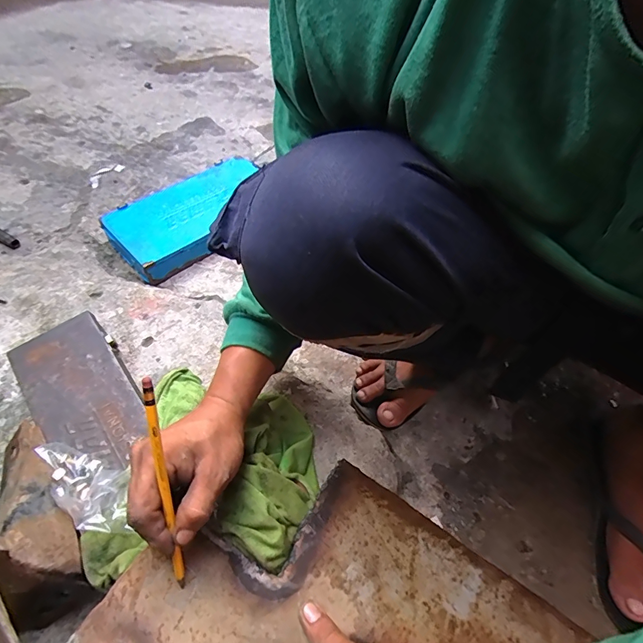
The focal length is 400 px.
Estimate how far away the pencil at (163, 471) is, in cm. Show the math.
Edge pixels: (145, 377), (182, 587)
Actual size parallel to the image plane ~ 16.1 cm
Apparent size = sqrt((182 - 145)**2 + (587 - 377)**2) = 213 px
Depth = focal length * actual size / apparent size = 400 * 16.1 / 213 = 30.2 cm
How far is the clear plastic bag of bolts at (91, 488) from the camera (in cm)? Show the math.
Edge pixels: (35, 449), (135, 533)
Actual size parallel to the image plane ~ 12.2 cm
Apparent size = sqrt((135 - 35)**2 + (533 - 449)**2) = 131 px
Depth = focal length * actual size / apparent size = 400 * 12.2 / 131 = 37.3 cm
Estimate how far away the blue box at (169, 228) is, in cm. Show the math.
Edge pixels: (107, 237), (258, 168)
Actual size parallel to the image plane ~ 29.7 cm
Apparent size = sqrt((258 - 107)**2 + (237 - 168)**2) = 166 px
Depth = focal length * actual size / apparent size = 400 * 29.7 / 166 = 71.6 cm
